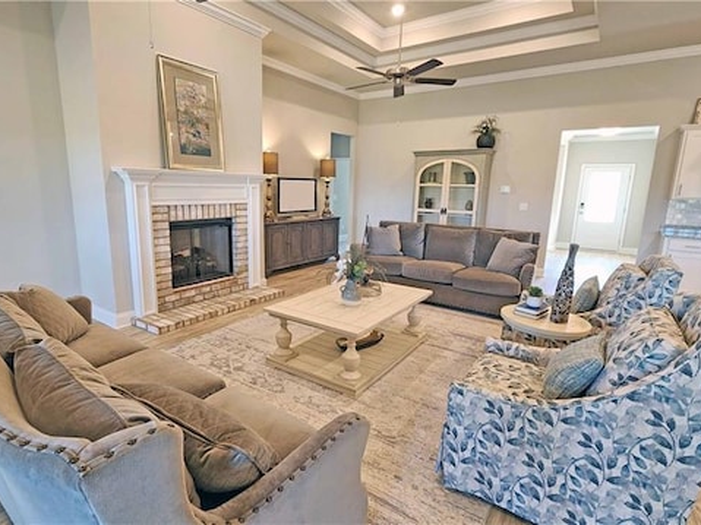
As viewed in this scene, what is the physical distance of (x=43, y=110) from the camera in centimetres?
352

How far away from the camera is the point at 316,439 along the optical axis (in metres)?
1.16

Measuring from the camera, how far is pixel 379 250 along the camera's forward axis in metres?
5.25

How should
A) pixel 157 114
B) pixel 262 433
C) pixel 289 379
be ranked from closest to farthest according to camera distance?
pixel 262 433 < pixel 289 379 < pixel 157 114

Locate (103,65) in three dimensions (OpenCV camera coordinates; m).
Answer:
(-2.18, -1.73, 3.30)

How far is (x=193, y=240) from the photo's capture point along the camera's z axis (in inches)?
176

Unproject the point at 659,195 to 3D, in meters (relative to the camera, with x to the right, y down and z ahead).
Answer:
(4.05, -0.89, 5.54)

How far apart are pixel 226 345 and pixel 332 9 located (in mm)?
4070

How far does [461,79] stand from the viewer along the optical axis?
6.56m

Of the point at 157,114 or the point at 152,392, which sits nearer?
the point at 152,392

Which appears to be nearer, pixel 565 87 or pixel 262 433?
pixel 262 433

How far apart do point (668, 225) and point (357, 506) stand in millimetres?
5962

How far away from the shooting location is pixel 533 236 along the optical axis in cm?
465

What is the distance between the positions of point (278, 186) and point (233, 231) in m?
1.60

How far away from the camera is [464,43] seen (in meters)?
5.53

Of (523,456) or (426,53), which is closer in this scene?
(523,456)

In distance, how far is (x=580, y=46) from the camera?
5.07m

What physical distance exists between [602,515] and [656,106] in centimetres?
573

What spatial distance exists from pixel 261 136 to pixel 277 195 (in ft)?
4.24

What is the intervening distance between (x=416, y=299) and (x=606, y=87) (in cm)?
465

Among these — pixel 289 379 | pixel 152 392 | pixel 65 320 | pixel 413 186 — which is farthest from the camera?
pixel 413 186

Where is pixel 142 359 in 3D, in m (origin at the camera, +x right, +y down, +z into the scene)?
(-1.12, 0.52, 2.04)

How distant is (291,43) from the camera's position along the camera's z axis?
5.00 metres
